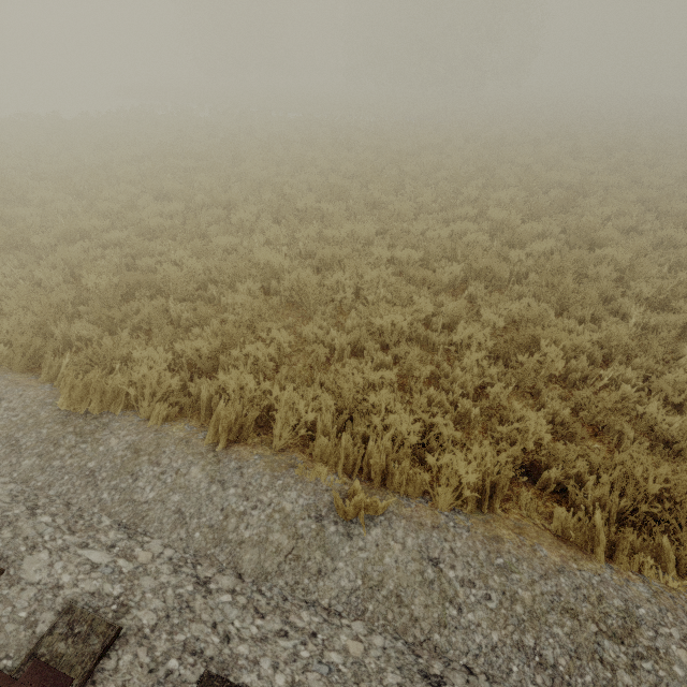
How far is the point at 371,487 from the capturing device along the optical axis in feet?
11.3

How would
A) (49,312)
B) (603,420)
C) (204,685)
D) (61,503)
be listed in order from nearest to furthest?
(204,685), (61,503), (603,420), (49,312)

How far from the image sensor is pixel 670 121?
2639 cm

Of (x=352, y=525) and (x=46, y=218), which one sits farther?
(x=46, y=218)

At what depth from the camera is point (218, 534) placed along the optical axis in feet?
9.53

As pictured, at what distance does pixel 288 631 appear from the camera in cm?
234

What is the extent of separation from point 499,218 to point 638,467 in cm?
721

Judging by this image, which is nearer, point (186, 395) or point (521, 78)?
point (186, 395)

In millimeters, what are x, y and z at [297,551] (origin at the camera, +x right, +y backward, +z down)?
(-374, -2818, 1704)

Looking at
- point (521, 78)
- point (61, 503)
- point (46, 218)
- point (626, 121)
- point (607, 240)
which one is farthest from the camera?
point (521, 78)

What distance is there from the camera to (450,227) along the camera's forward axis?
28.2 feet

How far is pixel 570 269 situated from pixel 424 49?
3485 centimetres

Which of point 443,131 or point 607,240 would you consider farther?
point 443,131

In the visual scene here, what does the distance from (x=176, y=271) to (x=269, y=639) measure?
6050 mm

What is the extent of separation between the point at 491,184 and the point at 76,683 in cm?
1354

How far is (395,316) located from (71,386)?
4.16 meters

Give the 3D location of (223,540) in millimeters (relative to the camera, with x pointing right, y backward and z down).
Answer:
(-1000, -2869, 1645)

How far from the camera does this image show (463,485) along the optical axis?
10.6 ft

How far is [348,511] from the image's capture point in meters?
2.93

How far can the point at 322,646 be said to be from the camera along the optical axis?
2.29 m

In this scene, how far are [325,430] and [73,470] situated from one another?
251cm

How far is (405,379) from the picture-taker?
16.8ft

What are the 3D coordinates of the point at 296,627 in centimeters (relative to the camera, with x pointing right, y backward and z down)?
(-32, -237, 196)
